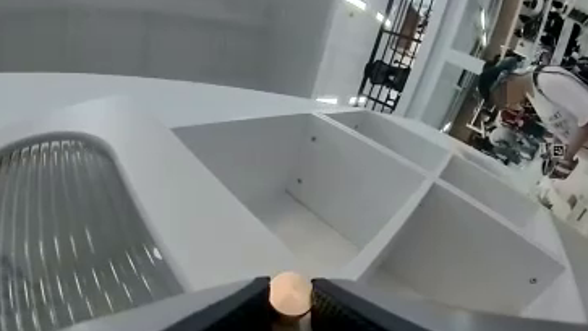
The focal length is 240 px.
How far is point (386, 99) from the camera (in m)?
4.72
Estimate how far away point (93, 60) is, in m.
3.17
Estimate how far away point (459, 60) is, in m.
3.35
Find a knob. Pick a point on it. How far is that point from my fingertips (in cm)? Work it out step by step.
Where the fingertips would meet: pixel (308, 275), depth ≈ 11.0 cm
Knob: pixel (292, 297), depth ≈ 8.9 cm
Ahead = object depth - fingertip depth = 8.9 - 11.0 = -2.1 cm
Right of the fingertips ≈ -0.8 cm
Down from the fingertips ≈ 0.0 cm
Distance = sqrt(ahead^2 + right^2 + down^2) = sqrt((-2.1)^2 + (-0.8)^2 + 0.0^2) = 2.2 cm
